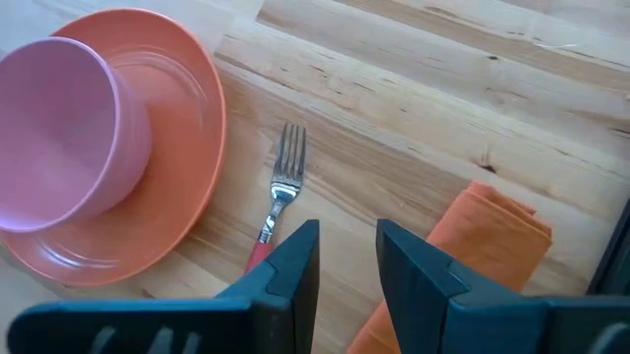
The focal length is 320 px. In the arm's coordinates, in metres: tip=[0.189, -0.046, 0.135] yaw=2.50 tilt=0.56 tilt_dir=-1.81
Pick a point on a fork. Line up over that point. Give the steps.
Fork: pixel (281, 197)
Going straight down, the gripper lands at: (377, 230)
Gap right in the picture ≈ -0.081 m
Gap up in the picture ≈ 0.028 m
Picture right, in the arm's axes = (cos(yaw), sin(yaw)) = (cos(2.50), sin(2.50)) = (-0.801, 0.598)
Picture up, in the arm's axes = (-sin(yaw), cos(yaw)) = (-0.598, -0.801)
Move = gap right × picture right + gap up × picture up = -0.081 × (-0.801, 0.598) + 0.028 × (-0.598, -0.801) = (0.048, -0.071) m
New position = tip + move = (0.189, -0.046) + (0.048, -0.071) = (0.237, -0.117) m
Distance to move = √(0.048² + (-0.071)²) = 0.086 m
Lined up before the move (within 0.02 m)? 0.086 ≥ 0.02, so no
